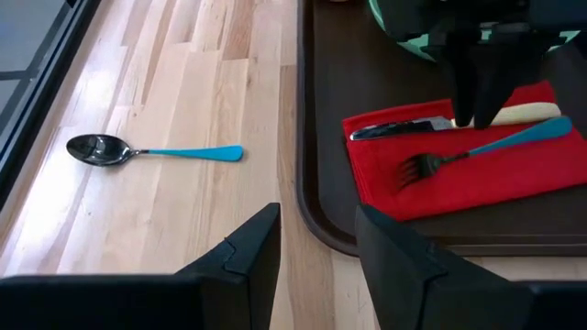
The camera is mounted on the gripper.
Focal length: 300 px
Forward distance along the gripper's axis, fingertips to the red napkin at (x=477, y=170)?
17.2 cm.
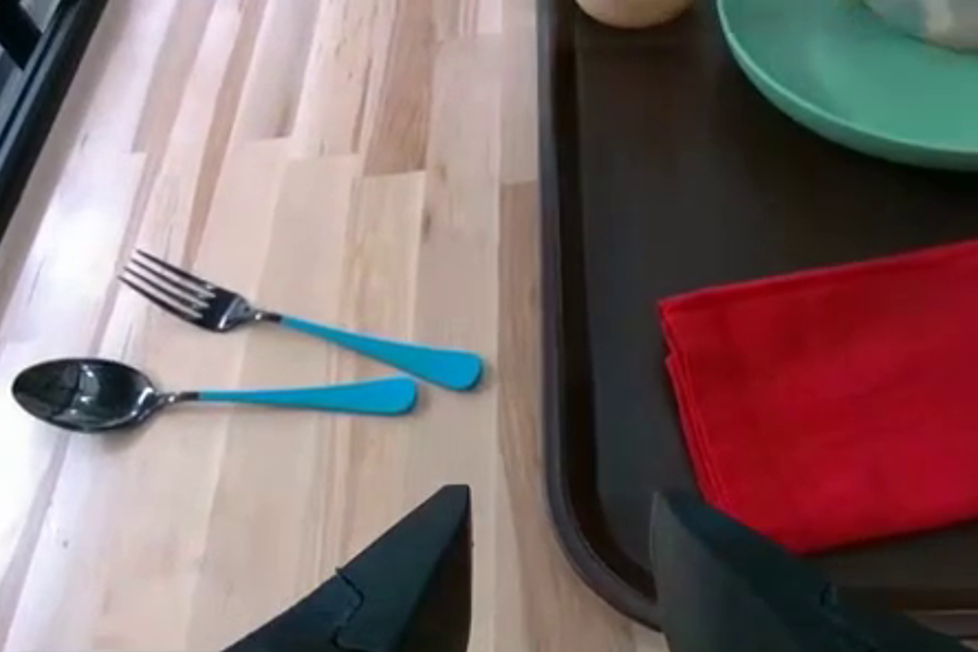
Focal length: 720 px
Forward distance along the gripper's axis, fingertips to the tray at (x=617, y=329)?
23.0 cm.
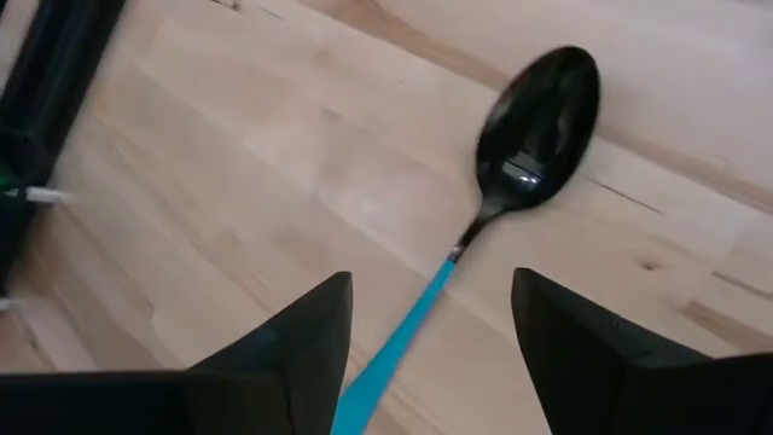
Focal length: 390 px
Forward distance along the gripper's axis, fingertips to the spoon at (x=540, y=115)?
4.6 cm.
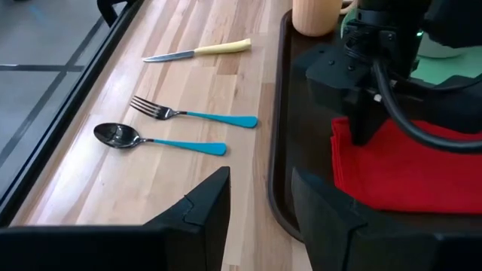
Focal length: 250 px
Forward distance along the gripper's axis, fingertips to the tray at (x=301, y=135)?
22.4 cm.
